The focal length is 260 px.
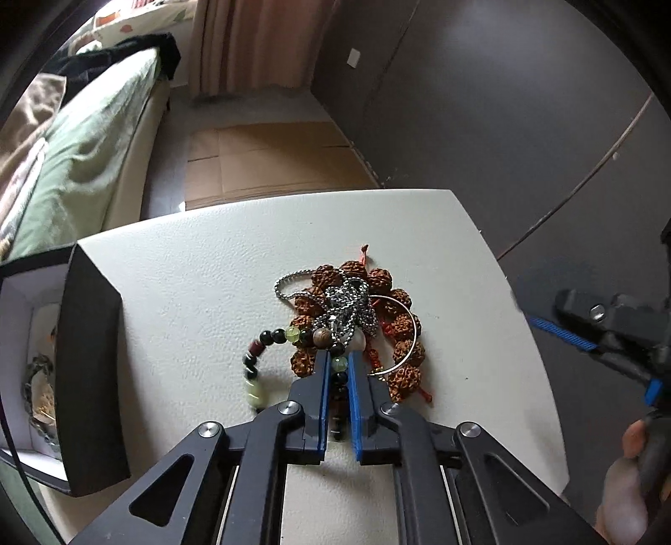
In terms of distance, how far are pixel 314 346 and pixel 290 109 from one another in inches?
52.98

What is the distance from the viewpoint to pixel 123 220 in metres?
0.38

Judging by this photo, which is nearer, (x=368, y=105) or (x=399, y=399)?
(x=399, y=399)

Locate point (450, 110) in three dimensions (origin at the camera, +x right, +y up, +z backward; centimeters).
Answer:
(30.7, 49.5, -52.5)

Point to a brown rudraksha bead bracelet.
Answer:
(399, 331)

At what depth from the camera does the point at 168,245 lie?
0.484 ft

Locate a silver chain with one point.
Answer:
(348,302)

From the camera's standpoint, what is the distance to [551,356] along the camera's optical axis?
17.00 inches

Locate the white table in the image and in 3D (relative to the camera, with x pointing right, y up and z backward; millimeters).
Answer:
(201, 268), at (-86, 14, -148)

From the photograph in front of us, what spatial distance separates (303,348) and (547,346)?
0.60 m

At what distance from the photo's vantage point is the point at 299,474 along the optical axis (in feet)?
0.37

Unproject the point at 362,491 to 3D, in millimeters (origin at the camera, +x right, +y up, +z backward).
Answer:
(14, -114, -114)

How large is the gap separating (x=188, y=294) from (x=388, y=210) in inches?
6.61

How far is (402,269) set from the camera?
187mm

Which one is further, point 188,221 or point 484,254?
point 484,254

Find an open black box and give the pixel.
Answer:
(90,369)

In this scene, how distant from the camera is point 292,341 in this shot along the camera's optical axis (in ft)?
0.42

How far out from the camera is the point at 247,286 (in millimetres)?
152

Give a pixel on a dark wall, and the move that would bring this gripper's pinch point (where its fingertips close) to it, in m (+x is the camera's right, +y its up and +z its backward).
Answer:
[503, 126], offset (0.385, 0.417, -0.281)

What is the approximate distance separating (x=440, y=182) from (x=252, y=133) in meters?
0.79

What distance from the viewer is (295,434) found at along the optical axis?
71 mm

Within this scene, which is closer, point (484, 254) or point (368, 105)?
point (484, 254)
